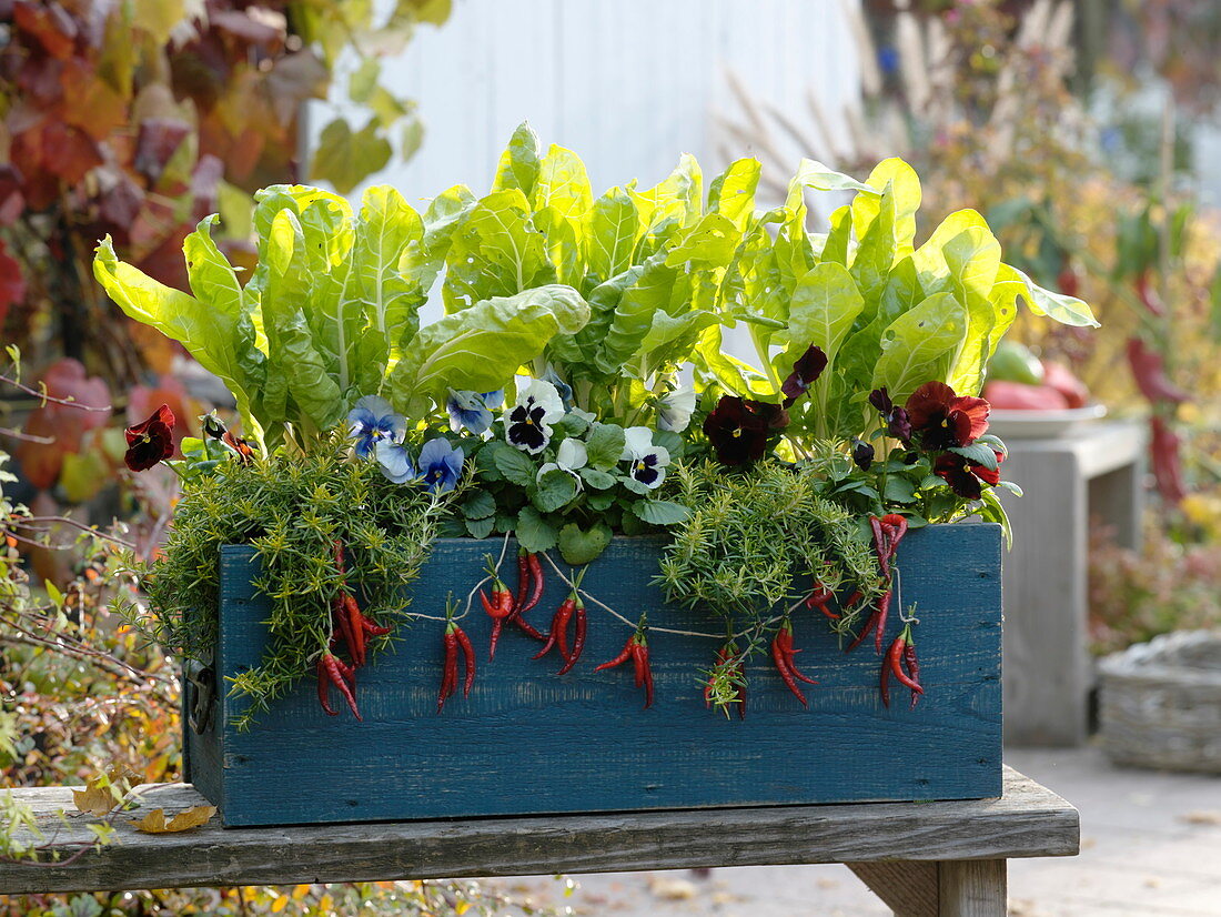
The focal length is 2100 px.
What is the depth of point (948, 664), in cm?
162.9
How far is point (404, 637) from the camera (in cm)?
156.7
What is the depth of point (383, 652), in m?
1.566
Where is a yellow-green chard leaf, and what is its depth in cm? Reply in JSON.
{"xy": [295, 325], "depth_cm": 158.6}
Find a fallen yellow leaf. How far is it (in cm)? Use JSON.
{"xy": [175, 822], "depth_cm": 154.3}
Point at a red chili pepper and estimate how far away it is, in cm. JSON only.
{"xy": [636, 659], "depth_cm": 158.4}
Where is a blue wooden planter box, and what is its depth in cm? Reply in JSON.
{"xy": [602, 708], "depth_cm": 159.8}
